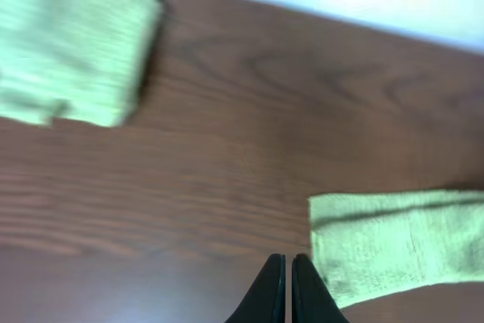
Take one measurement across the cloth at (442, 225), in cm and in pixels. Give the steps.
Physical size ≈ 12.3 cm
Endpoints: (441, 190), (444, 282)
Size in pixels = √((444 − 441)² + (282 − 190)²) = 92 px
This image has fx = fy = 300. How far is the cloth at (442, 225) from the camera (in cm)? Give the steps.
Distance = focal length × physical size / size in pixels = 300 × 12.3 / 92 = 40.1 cm
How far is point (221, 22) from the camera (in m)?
0.397
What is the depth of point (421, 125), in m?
0.435
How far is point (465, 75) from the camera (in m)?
0.478
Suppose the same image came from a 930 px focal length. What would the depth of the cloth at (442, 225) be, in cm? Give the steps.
Distance = focal length × physical size / size in pixels = 930 × 12.3 / 92 = 124.3 cm
